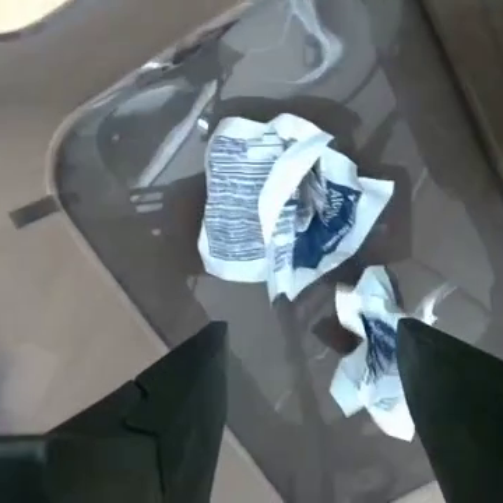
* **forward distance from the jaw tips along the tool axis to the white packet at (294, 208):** 22 mm
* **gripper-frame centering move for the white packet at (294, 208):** left 3 mm / up 26 mm
